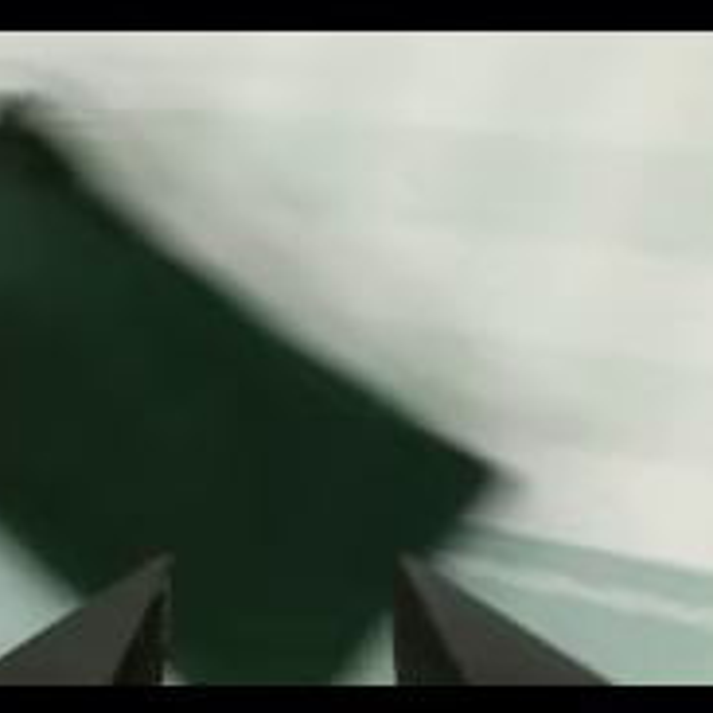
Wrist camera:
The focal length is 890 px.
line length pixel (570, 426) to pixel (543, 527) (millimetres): 45
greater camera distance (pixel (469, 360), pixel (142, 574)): pixel (469, 360)
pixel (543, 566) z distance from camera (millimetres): 380
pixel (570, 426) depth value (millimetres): 370
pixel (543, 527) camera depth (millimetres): 378
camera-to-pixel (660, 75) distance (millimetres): 339
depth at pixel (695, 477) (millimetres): 355
